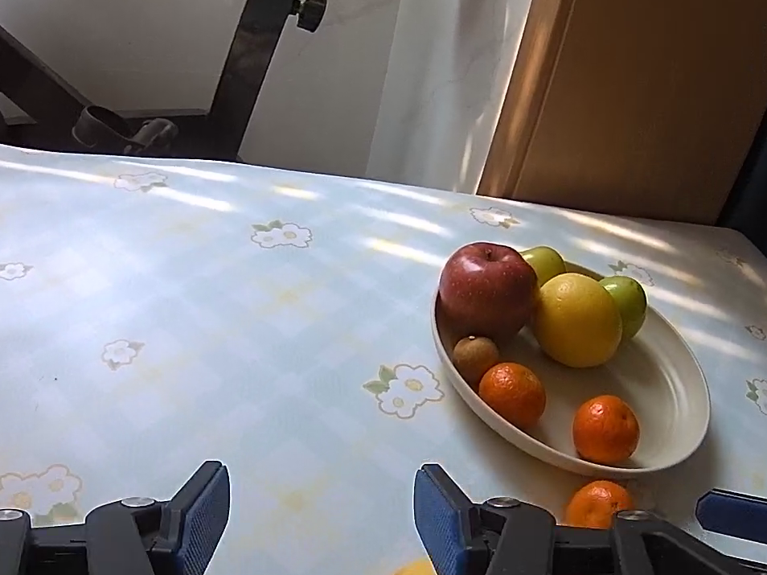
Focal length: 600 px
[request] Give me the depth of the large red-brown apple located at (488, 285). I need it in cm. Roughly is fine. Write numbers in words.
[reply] thirty-three centimetres
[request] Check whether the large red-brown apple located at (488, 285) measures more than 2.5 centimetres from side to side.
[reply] yes
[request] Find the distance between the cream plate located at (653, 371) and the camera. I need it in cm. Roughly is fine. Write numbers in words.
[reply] thirty-seven centimetres
